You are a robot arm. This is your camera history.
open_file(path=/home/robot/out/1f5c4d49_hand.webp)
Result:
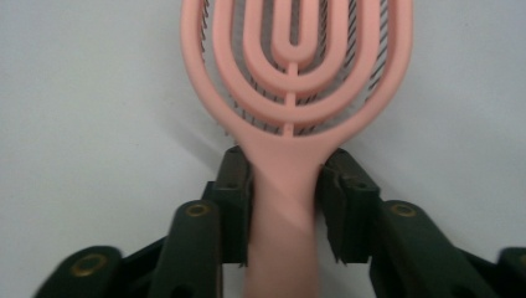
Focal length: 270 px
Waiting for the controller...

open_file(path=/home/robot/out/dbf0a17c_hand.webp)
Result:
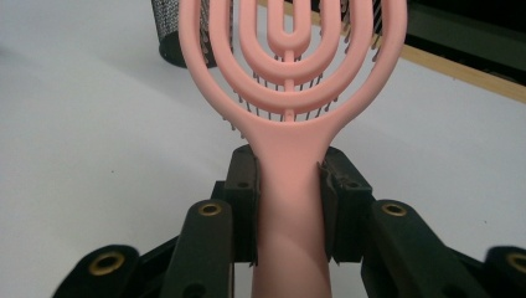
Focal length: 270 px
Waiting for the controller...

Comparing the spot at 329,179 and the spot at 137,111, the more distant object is the spot at 137,111.
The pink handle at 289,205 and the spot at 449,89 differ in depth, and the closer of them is the pink handle at 289,205.
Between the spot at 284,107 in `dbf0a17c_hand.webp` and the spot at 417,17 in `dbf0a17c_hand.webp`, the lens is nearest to the spot at 284,107 in `dbf0a17c_hand.webp`.
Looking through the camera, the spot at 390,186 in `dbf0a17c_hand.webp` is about 20.9 cm away.
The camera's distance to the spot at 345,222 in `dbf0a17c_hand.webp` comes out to 7.4 cm.
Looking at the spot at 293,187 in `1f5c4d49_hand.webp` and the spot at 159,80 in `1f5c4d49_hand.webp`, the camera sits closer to the spot at 293,187 in `1f5c4d49_hand.webp`.
